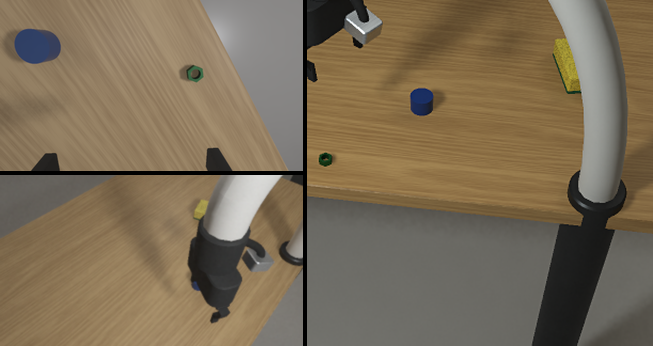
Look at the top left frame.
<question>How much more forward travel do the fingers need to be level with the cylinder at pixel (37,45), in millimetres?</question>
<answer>about 120mm</answer>
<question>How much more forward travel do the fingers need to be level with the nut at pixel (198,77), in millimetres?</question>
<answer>about 138mm</answer>
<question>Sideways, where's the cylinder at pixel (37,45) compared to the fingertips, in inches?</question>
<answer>left by 4.5in</answer>
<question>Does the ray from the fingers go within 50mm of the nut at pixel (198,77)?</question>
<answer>no</answer>
